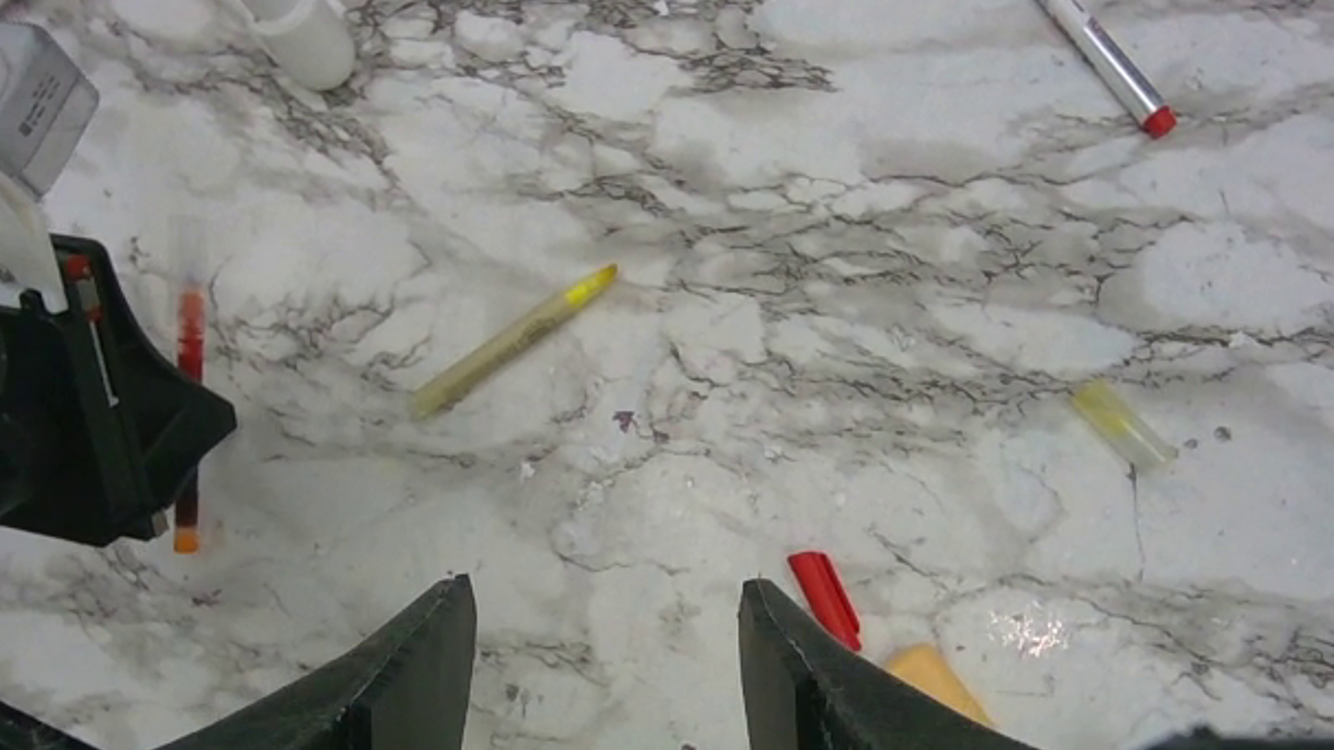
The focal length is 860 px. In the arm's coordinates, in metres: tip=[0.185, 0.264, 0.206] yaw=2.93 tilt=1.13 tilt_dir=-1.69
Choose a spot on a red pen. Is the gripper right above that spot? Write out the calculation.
Red pen: at (814, 570)
Going straight down, the gripper lands at: (720, 661)
Gap right in the image ~ 0.037 m
Gap up in the image ~ 0.032 m
Image right, in the arm's axes = (cos(yaw), sin(yaw)) = (cos(2.93), sin(2.93)) = (-0.978, 0.210)
Image up, in the arm's axes = (-sin(yaw), cos(yaw)) = (-0.210, -0.978)
Move = gap right * image right + gap up * image up = 0.037 * (-0.978, 0.210) + 0.032 * (-0.210, -0.978) = (-0.043, -0.024) m
Target = tip + move = (0.185, 0.264) + (-0.043, -0.024) = (0.142, 0.240) m
Length of the move = sqrt((-0.043)**2 + (-0.024)**2) = 0.049 m
Lined up (within 0.02 m)? 0.049 >= 0.02, so no
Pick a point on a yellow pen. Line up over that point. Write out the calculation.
Yellow pen: at (521, 335)
Going straight down, the gripper lands at: (720, 661)
Gap right in the image ~ -0.077 m
Gap up in the image ~ 0.136 m
Image right, in the arm's axes = (cos(yaw), sin(yaw)) = (cos(2.93), sin(2.93)) = (-0.978, 0.210)
Image up, in the arm's axes = (-sin(yaw), cos(yaw)) = (-0.210, -0.978)
Move = gap right * image right + gap up * image up = -0.077 * (-0.978, 0.210) + 0.136 * (-0.210, -0.978) = (0.047, -0.149) m
Target = tip + move = (0.185, 0.264) + (0.047, -0.149) = (0.232, 0.115) m
Length of the move = sqrt(0.047**2 + (-0.149)**2) = 0.156 m
Lined up already (within 0.02 m)? 0.156 >= 0.02, so no
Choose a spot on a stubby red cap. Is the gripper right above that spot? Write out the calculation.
Stubby red cap: at (1161, 122)
Going straight down, the gripper lands at: (720, 661)
Gap right in the image ~ 0.182 m
Gap up in the image ~ 0.202 m
Image right, in the arm's axes = (cos(yaw), sin(yaw)) = (cos(2.93), sin(2.93)) = (-0.978, 0.210)
Image up, in the arm's axes = (-sin(yaw), cos(yaw)) = (-0.210, -0.978)
Move = gap right * image right + gap up * image up = 0.182 * (-0.978, 0.210) + 0.202 * (-0.210, -0.978) = (-0.220, -0.159) m
Target = tip + move = (0.185, 0.264) + (-0.220, -0.159) = (-0.035, 0.105) m
Length of the move = sqrt((-0.220)**2 + (-0.159)**2) = 0.271 m
Lined up (within 0.02 m)? 0.271 >= 0.02, so no
